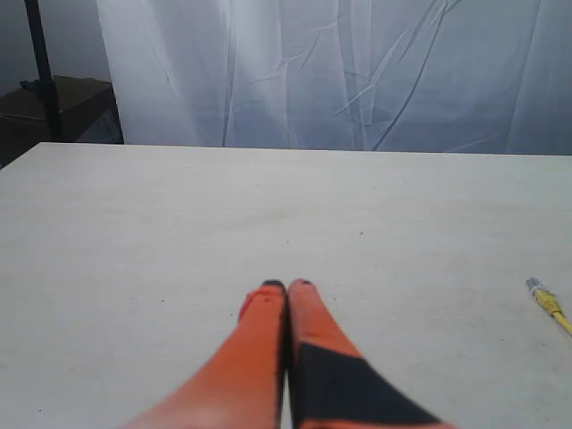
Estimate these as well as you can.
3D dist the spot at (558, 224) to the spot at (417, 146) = 36.2cm.
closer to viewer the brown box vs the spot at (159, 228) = The spot at (159, 228).
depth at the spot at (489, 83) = 77.6cm.
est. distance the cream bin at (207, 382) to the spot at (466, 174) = No cream bin visible.
